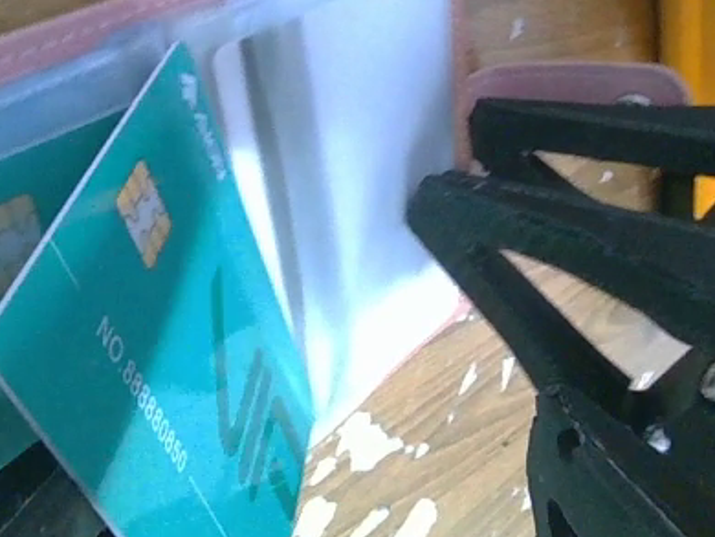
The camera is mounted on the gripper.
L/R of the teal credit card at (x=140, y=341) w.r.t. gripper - Left
